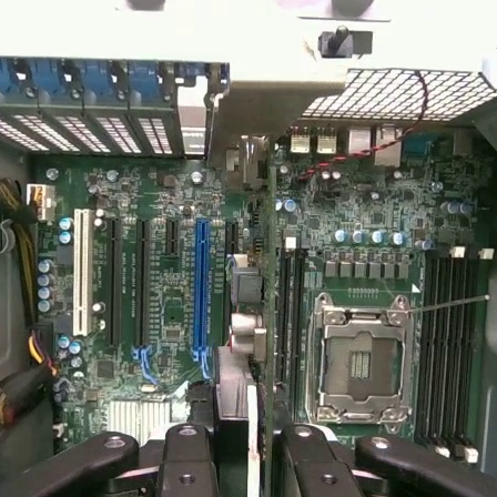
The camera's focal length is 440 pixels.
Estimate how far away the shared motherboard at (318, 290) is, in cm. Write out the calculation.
True span ≈ 31.0 cm
Edges: (38, 292), (479, 289)
Span in pixels = √((479 − 38)² + (292 − 289)²) = 441 px
Distance from the camera = focal length × true span / span in pixels = 440 × 31.0 / 441 = 30.9 cm
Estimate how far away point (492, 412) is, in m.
0.308
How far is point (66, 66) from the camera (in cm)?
18.5
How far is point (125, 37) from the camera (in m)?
0.153
